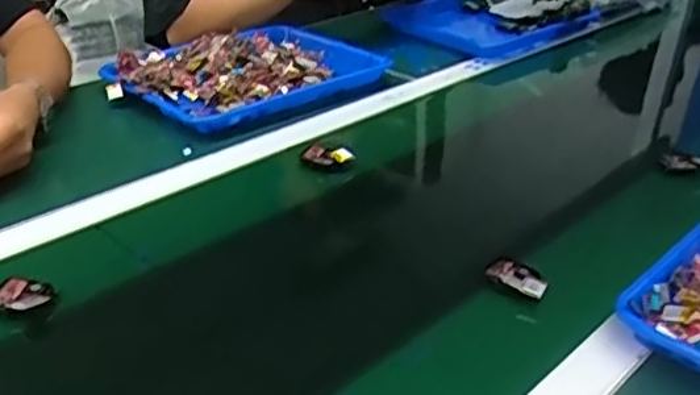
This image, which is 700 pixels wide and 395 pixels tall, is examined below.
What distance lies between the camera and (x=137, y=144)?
0.835m

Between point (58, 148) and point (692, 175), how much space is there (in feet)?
2.396

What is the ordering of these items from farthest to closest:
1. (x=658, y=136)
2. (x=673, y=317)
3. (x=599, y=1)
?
1. (x=658, y=136)
2. (x=599, y=1)
3. (x=673, y=317)

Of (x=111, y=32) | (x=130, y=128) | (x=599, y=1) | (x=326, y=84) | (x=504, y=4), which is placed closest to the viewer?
(x=130, y=128)

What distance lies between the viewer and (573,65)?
132.9 cm

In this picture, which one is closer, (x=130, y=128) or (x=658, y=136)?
(x=130, y=128)

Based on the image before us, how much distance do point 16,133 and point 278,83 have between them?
332 mm

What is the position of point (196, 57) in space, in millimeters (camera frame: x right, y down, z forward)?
(-197, -181, 958)

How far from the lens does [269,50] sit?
1.026 meters

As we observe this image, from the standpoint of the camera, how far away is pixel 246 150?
83.7 centimetres

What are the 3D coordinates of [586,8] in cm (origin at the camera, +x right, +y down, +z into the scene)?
(41.1, -32.9, 129.6)

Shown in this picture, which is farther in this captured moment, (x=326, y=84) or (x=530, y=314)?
(x=326, y=84)

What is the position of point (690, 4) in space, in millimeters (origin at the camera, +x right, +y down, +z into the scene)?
(775, -439, 1694)

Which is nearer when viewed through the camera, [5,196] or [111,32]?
[5,196]

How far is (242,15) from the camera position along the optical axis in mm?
1179

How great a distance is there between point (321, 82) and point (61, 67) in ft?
1.063

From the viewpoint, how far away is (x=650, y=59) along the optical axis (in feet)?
5.862

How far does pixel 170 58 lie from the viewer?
0.961 meters

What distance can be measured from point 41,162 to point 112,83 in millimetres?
146

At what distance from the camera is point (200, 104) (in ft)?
2.892

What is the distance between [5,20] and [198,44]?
25.2 centimetres

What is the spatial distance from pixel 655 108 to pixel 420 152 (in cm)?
74.4

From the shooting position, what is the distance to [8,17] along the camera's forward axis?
3.234 ft
